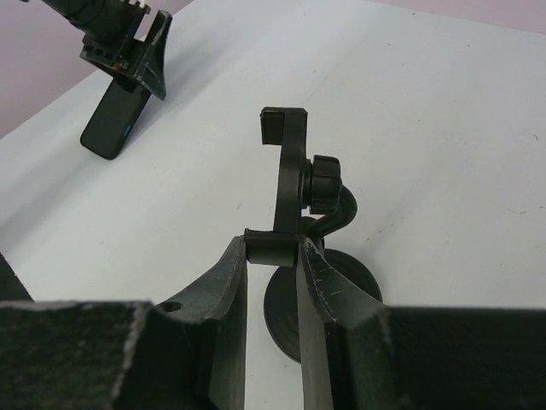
Operator: Depth reading at pixel [16, 22]? Measure in millimeters. Digits only.
Robot: 582
Operator: So how far away from us is pixel [88, 239] in this picture? Measure in millimeters. Digits only.
Robot: 429
Operator: In three-dimensional space, how far apart are pixel [281, 369] and pixel [343, 182]? Measure in millimeters. Digits only.
Robot: 217
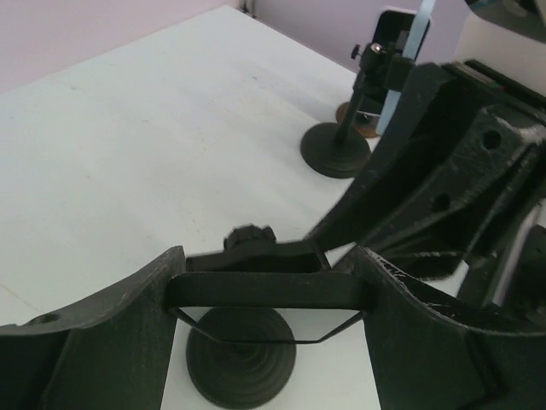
Operator: Depth reading at pixel [270, 195]? Measure in millimeters. Digits only.
Robot: 463
Operator: So how far away from us is pixel [436, 82] in this picture? Measure in millimeters. Digits only.
Robot: 143
Operator: In three-dimensional space, how far apart are pixel [436, 82] and pixel [96, 279]? Measure in millimeters. Digits only.
Robot: 372
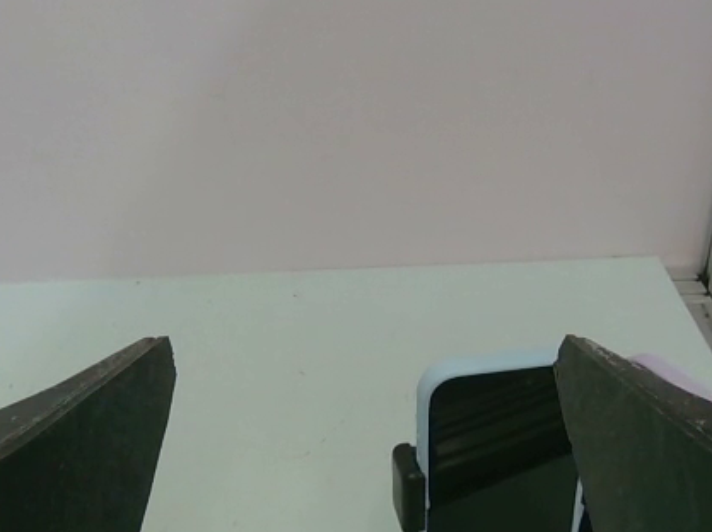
Operator: Depth reading at pixel [426, 254]? Measure in millimeters. Digits only.
Robot: 808
Operator: So how far away from us is pixel [163, 401] in this picture? Measure in millimeters. Digits only.
Robot: 146
Operator: In three-dimensional space, how far apart are pixel [478, 476] and pixel [299, 183]? Measure in millimeters. Digits only.
Robot: 547
